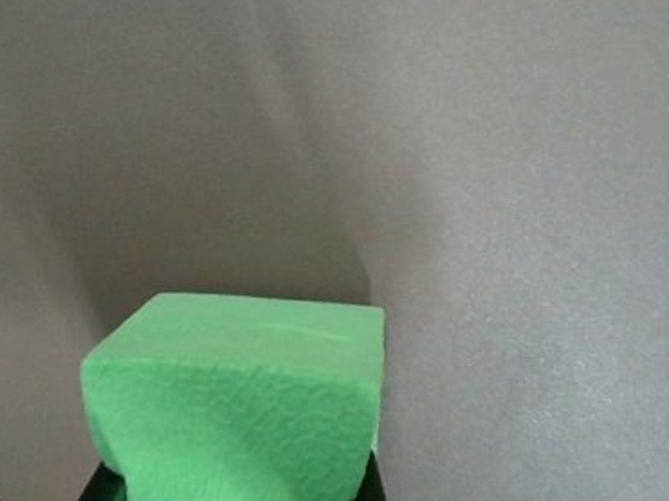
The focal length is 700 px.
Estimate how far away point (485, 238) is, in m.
0.18
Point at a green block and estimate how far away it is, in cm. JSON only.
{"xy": [233, 406], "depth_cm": 13.2}
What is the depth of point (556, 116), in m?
0.17
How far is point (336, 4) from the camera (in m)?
0.17
